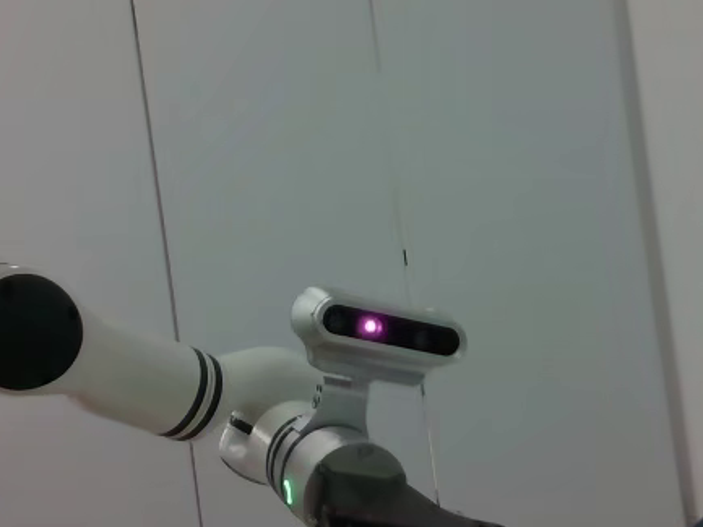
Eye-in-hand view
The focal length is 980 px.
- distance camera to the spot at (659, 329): 1.5 meters
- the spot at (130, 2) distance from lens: 1.6 meters
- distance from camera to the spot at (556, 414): 1.5 meters
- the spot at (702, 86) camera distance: 1.2 meters
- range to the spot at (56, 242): 1.6 meters
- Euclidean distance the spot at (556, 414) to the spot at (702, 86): 0.5 meters
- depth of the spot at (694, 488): 1.5 meters
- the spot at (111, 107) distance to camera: 1.6 meters
